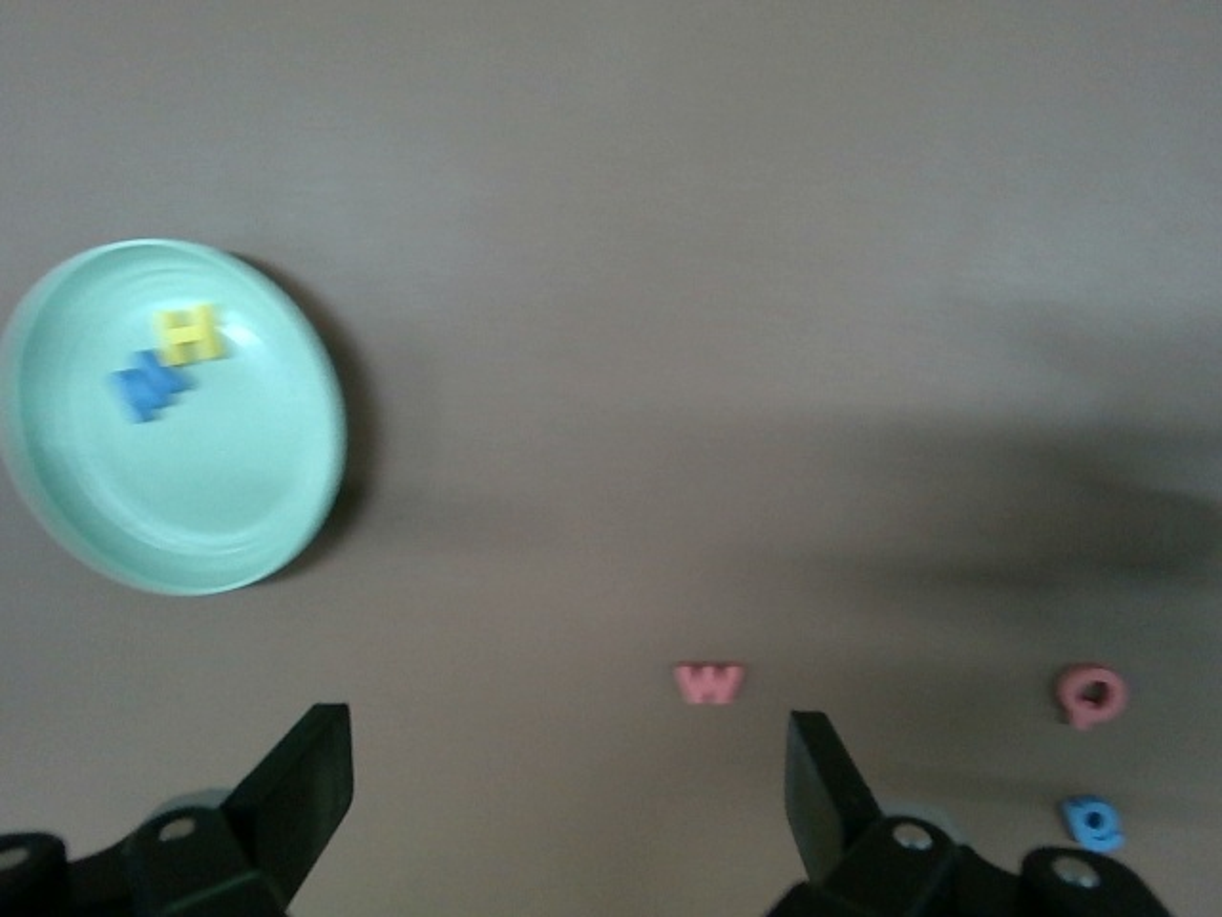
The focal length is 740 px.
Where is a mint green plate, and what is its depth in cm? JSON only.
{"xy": [193, 501], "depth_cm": 44.0}
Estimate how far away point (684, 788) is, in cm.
45.6
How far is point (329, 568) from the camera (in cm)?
44.7
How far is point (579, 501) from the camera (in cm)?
42.6
